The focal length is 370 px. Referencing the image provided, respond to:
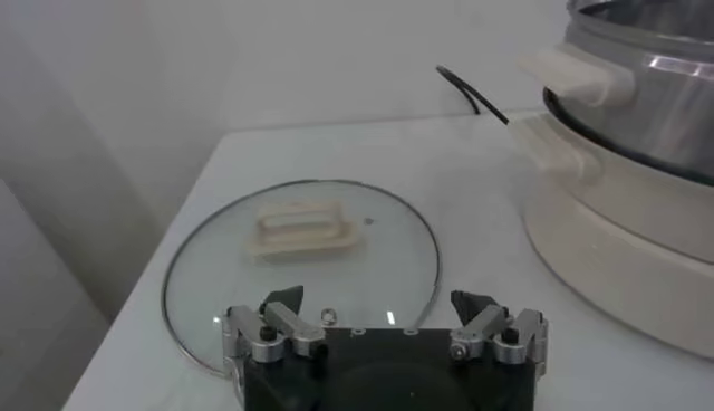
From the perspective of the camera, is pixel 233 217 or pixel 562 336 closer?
pixel 562 336

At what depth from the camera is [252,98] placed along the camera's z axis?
2.023ft

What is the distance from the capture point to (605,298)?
0.997 ft

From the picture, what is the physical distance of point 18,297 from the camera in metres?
0.541

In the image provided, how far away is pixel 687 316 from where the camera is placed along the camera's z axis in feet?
0.863

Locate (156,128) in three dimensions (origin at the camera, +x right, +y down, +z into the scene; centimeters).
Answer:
(-35.2, -13.6, 63.4)

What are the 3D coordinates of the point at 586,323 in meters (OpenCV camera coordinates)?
(0.197, 0.100, 0.315)

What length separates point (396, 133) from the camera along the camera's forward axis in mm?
607

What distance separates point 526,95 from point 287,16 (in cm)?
42.6

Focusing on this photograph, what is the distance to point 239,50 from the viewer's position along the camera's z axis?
57.1cm

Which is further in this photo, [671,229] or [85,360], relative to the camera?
[85,360]

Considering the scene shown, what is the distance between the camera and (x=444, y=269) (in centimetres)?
37.3

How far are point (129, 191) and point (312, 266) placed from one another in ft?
1.699

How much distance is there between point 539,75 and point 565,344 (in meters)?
0.215

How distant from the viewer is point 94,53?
55.7 centimetres

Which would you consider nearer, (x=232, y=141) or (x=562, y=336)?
(x=562, y=336)

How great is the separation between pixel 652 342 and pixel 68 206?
0.916m

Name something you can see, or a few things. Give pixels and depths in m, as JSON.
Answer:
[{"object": "lid", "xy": [368, 263], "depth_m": 0.375}]
